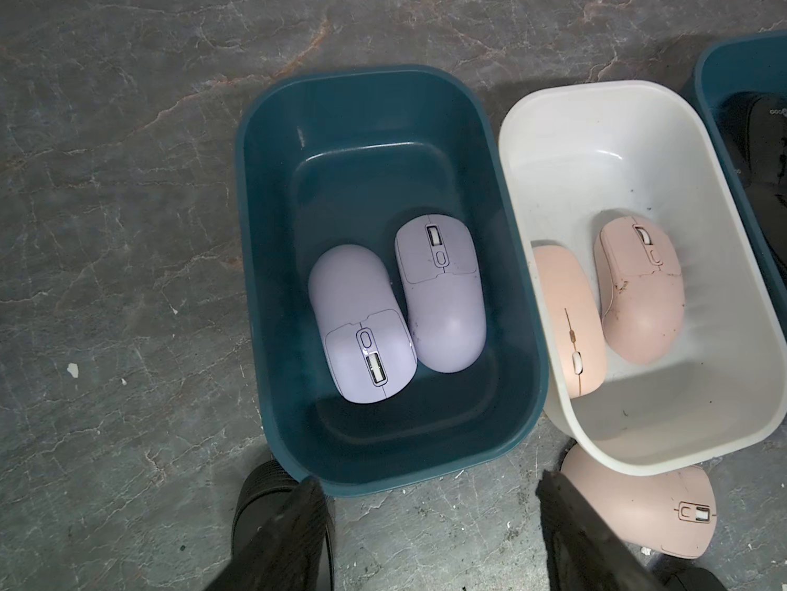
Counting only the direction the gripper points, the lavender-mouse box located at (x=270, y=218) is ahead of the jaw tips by 181 millimetres.
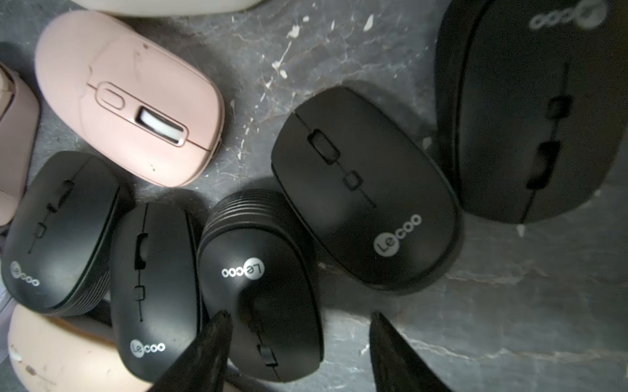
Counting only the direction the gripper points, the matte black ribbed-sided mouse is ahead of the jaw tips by 11 millimetres.
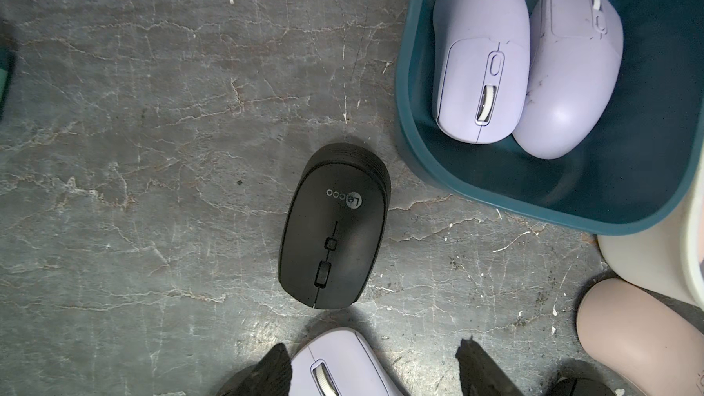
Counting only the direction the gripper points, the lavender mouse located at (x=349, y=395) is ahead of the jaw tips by 28 millimetres.
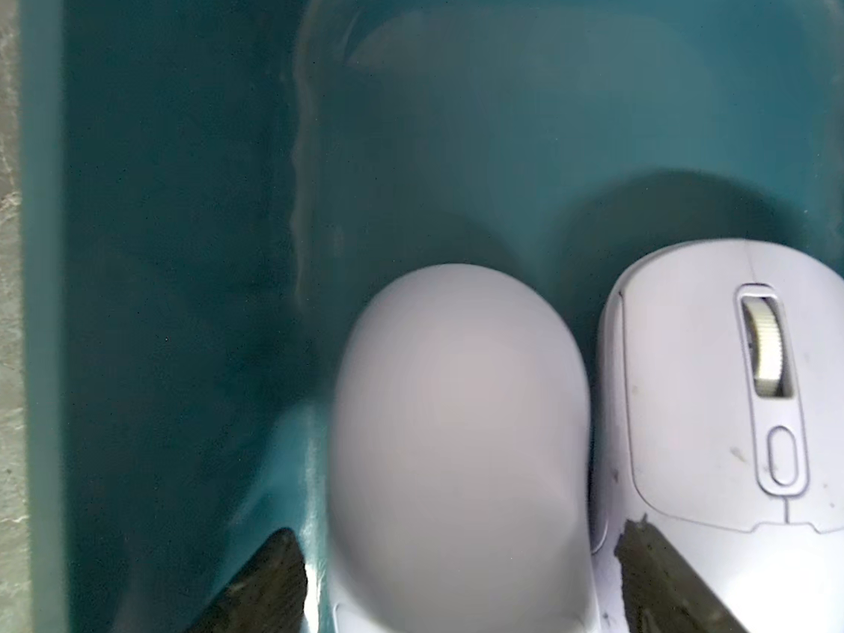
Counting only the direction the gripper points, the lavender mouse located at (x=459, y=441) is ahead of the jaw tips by 11 millimetres.
